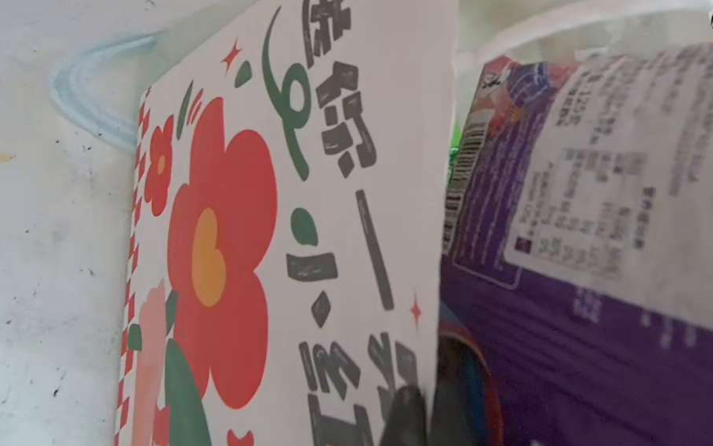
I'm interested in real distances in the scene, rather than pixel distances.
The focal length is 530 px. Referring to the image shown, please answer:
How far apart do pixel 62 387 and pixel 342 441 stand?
0.811ft

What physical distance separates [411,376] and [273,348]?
56 millimetres

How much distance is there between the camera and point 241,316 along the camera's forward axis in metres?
0.162

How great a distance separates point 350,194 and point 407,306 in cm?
2.8

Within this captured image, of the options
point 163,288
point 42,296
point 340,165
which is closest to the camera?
point 340,165

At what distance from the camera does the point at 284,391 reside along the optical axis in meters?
0.139

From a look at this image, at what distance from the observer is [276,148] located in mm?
145

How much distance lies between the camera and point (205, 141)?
0.640 ft

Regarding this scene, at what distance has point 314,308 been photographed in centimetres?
12.8

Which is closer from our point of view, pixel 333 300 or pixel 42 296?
pixel 333 300

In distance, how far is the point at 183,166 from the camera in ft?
0.704

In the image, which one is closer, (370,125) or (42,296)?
(370,125)

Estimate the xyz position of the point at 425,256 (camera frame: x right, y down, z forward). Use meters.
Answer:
(0.013, 0.005, 0.097)

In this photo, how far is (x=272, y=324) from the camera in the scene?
14.5 centimetres

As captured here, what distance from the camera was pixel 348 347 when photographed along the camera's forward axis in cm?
11.5

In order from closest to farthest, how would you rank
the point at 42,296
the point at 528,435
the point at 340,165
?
1. the point at 528,435
2. the point at 340,165
3. the point at 42,296

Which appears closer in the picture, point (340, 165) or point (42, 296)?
point (340, 165)

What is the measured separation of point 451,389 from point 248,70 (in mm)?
108

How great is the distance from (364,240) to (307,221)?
0.94 inches

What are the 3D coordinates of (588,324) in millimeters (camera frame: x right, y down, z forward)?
(37, 15, 84)

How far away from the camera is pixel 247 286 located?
0.522 ft

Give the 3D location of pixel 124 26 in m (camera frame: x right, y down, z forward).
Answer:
(-0.147, -0.120, 0.351)
